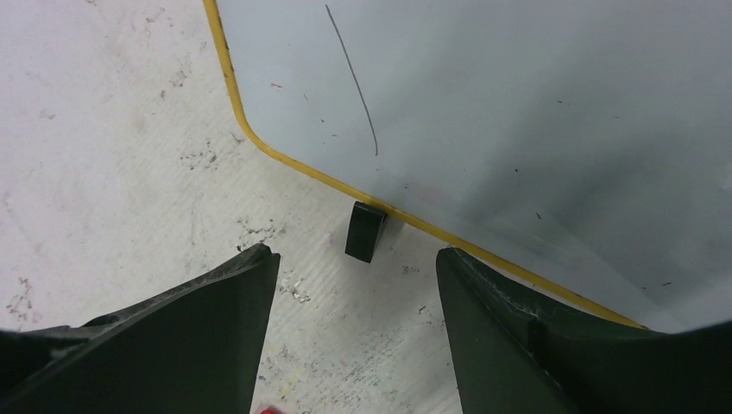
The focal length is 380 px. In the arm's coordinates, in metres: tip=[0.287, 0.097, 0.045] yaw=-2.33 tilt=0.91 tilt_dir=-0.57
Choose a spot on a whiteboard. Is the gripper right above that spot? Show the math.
Whiteboard: pixel (550, 103)
Where the gripper would land: (370, 246)
Offset right in the picture ≈ 0.064 m
Offset up in the picture ≈ 0.046 m
Picture right, in the arm's axes = (cos(yaw), sin(yaw)) = (cos(-2.33), sin(-2.33)) = (-0.688, -0.725)
Picture up, in the arm's axes = (-sin(yaw), cos(yaw)) = (0.725, -0.688)
Move = offset right * picture right + offset up * picture up = 0.064 * (-0.688, -0.725) + 0.046 * (0.725, -0.688) = (-0.011, -0.078) m
Goal = tip + move = (0.287, 0.097) + (-0.011, -0.078) = (0.276, 0.019) m
Length of the move = sqrt((-0.011)^2 + (-0.078)^2) = 0.079 m
Lined up (within 0.02 m)? 0.079 >= 0.02, so no
